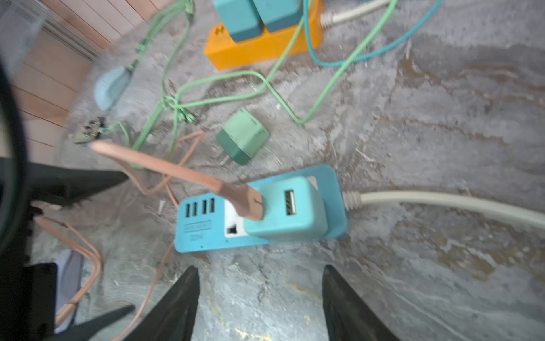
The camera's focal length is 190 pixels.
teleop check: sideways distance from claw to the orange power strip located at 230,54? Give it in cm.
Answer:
Roughly 4.5 cm left for the orange power strip located at 230,54.
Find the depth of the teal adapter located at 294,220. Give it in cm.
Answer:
About 9.9 cm from the camera.
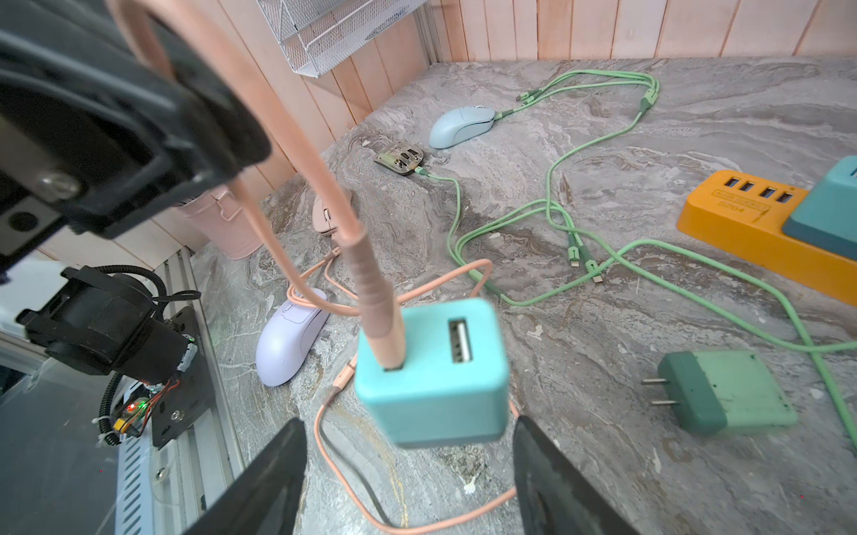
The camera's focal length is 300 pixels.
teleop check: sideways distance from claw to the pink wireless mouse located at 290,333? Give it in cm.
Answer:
Roughly 13.2 cm left for the pink wireless mouse located at 290,333.
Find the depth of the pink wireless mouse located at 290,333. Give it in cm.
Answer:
About 32.1 cm from the camera.
